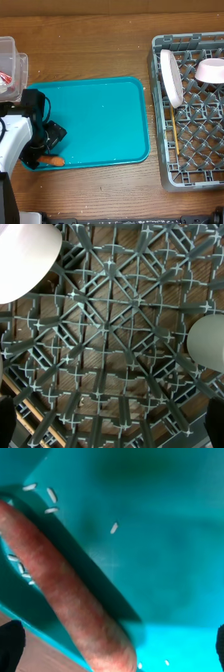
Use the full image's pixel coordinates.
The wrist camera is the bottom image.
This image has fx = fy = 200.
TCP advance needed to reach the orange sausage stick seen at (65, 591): 0.011 meters
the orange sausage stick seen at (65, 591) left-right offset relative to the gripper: left: 0.026 meters
